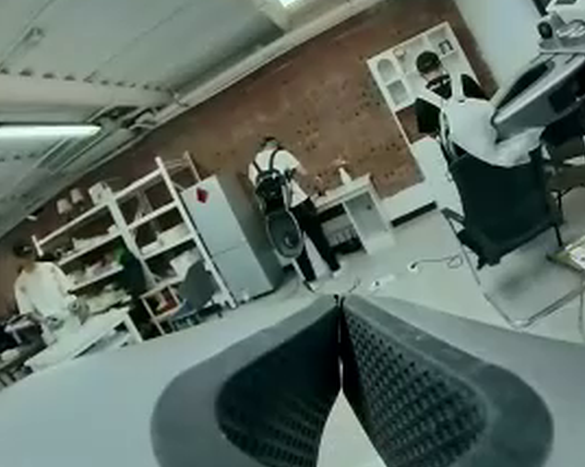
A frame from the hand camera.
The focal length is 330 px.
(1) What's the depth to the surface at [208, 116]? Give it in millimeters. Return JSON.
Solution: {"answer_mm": 4634}
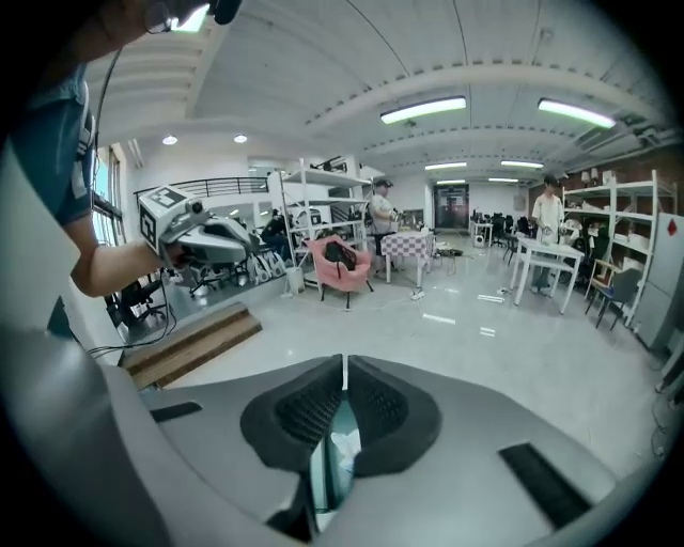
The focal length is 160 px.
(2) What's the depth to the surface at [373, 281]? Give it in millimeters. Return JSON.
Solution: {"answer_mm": 3135}
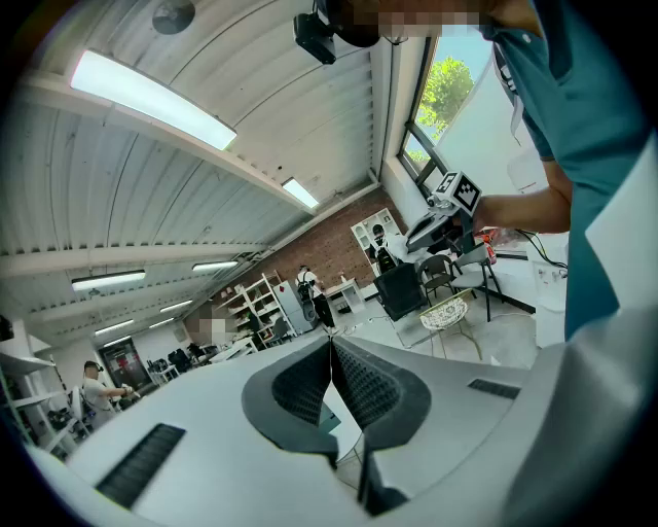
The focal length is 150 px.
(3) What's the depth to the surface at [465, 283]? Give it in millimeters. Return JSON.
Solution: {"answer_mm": 1648}
